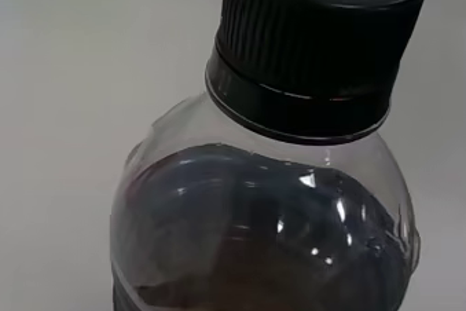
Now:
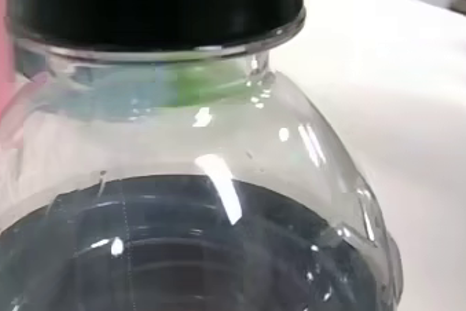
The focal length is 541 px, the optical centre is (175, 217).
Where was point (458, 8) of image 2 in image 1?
out of view
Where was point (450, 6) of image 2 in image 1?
out of view
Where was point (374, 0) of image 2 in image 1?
out of view
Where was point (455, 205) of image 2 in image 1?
hidden
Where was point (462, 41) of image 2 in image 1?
out of view
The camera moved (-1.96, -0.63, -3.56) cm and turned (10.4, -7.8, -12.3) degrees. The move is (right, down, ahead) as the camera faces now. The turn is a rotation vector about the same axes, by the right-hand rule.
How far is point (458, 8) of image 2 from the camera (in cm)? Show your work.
Match in image 1: out of view, so can't triangulate
Estimated depth ≈ 147.9 cm
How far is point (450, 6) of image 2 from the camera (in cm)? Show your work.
Match in image 1: out of view, so can't triangulate
Estimated depth ≈ 144.4 cm
